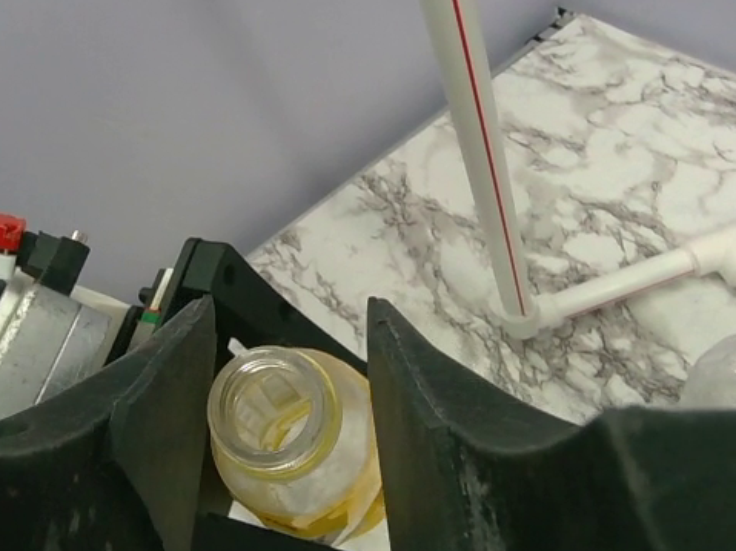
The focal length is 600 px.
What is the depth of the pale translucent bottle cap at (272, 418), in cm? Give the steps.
Real span ≈ 3.6 cm
Opposite edges: (268, 475), (279, 347)
Span in the image = √((279 − 268)² + (475 − 347)²) = 128 px
Distance = focal length × real span ÷ span in the image = 600 × 3.6 ÷ 128 = 16.9 cm
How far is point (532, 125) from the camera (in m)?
0.697
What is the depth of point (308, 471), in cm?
15.9
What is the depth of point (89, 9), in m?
0.516
